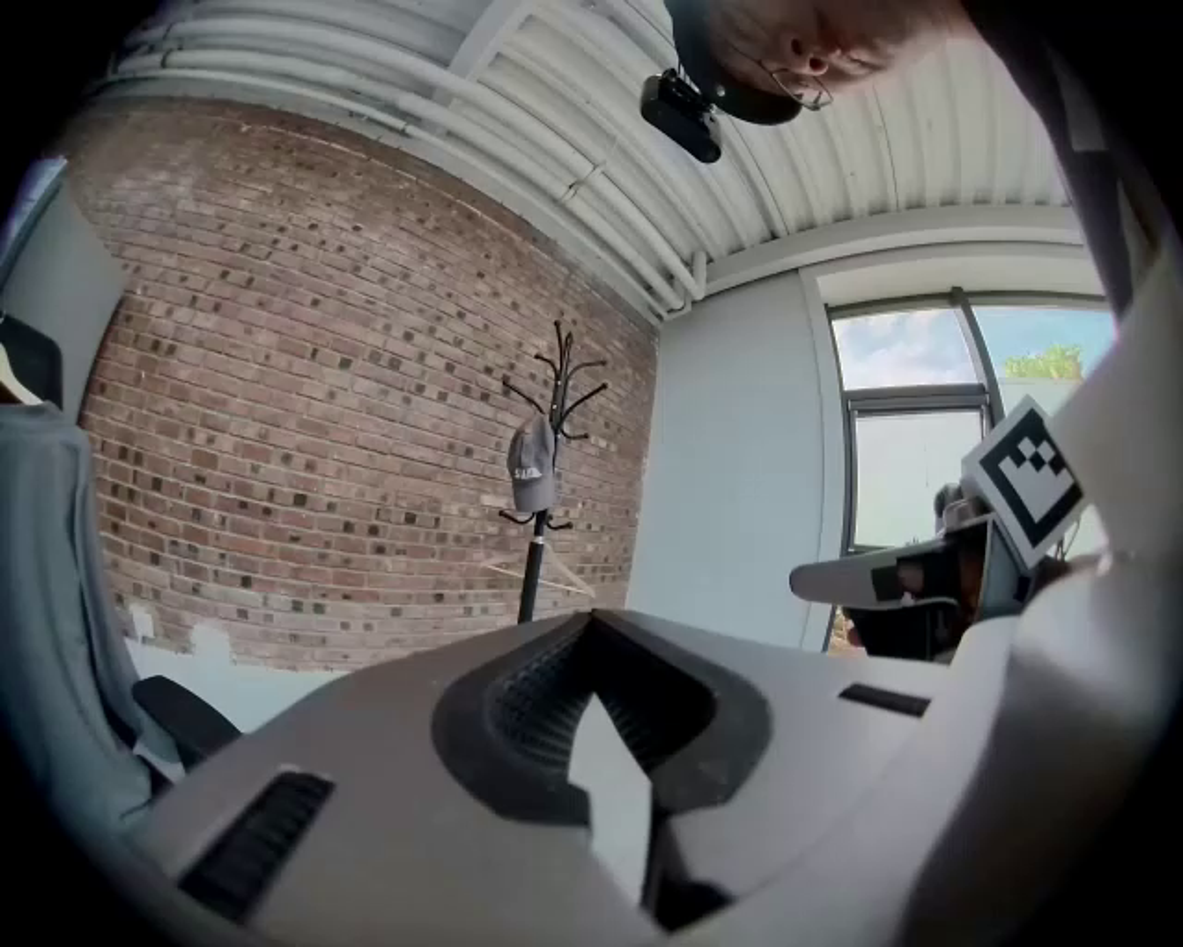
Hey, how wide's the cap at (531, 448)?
Around 15 centimeters
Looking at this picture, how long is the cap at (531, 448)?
Around 29 centimeters
